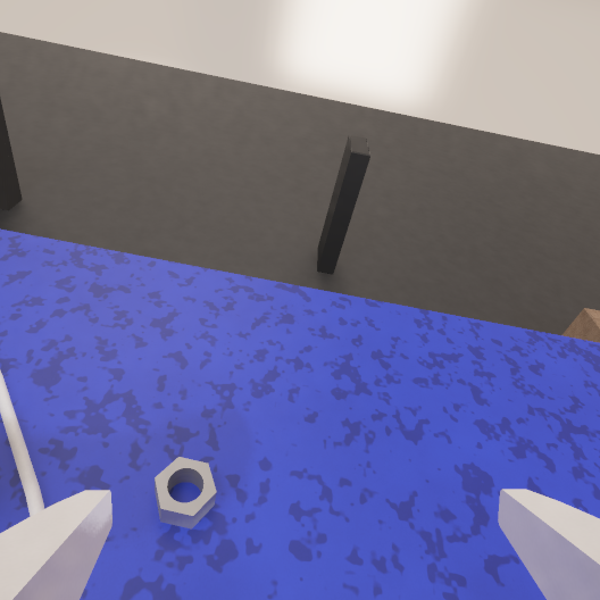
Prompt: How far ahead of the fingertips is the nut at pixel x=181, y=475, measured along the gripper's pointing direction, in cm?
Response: 9

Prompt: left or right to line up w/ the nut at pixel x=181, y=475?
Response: left

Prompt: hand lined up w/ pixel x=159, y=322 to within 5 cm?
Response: no

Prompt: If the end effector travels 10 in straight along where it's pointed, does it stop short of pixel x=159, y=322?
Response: no

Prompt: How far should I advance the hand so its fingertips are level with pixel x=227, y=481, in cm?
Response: 9

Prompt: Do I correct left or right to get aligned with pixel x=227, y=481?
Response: left

